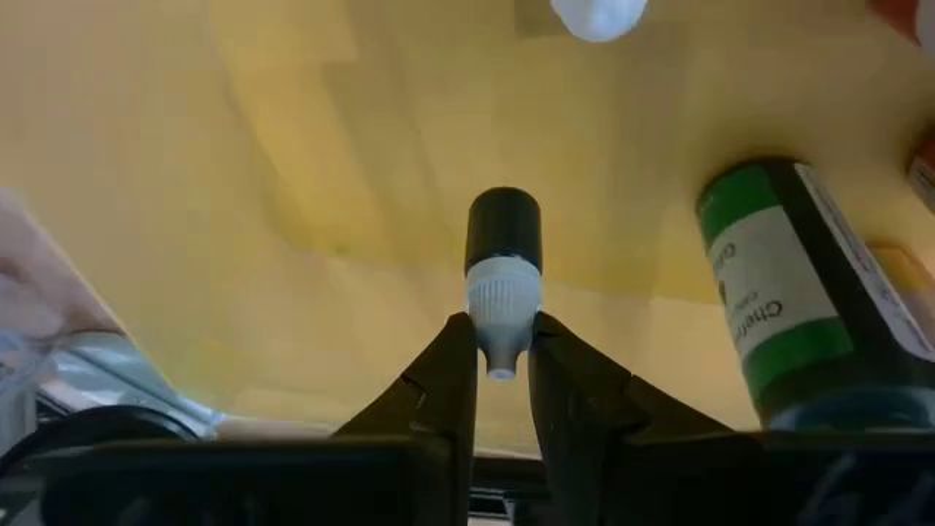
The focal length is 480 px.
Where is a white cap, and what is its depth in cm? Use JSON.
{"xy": [504, 278], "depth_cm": 10.1}
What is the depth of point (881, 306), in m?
0.096
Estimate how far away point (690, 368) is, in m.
0.219
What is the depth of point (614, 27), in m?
0.078
